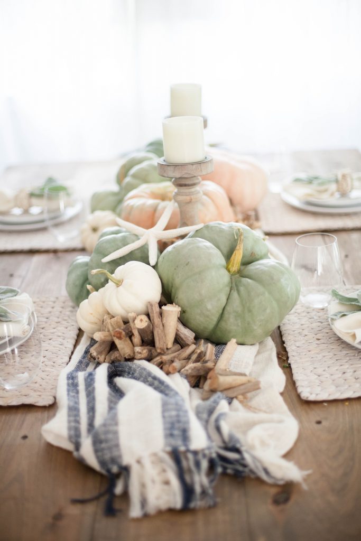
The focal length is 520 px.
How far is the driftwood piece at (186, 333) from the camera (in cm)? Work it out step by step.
Endpoints: (176, 326), (194, 342)
Physical span ≈ 5.1 cm
Span in the image = √((194 - 176)² + (342 - 326)²) = 24 px
Depth = focal length · physical span / span in the image = 520 · 5.1 / 24 = 110.5 cm
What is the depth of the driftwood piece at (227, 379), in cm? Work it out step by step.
Endpoints: (205, 381), (258, 381)
Physical span ≈ 10.4 cm
Span in the image = 258 - 205 = 53 px
Depth = focal length · physical span / span in the image = 520 · 10.4 / 53 = 102.0 cm
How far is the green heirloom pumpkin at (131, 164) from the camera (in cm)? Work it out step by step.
Endpoints: (116, 182), (154, 154)
Physical span ≈ 18.4 cm
Span in the image = √((154 - 116)² + (182 - 154)²) = 47 px
Depth = focal length · physical span / span in the image = 520 · 18.4 / 47 = 203.6 cm
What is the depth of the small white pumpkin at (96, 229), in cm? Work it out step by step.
Endpoints: (113, 212), (82, 246)
Physical span ≈ 15.3 cm
Span in the image = √((113 - 82)² + (246 - 212)²) = 46 px
Depth = focal length · physical span / span in the image = 520 · 15.3 / 46 = 173.0 cm
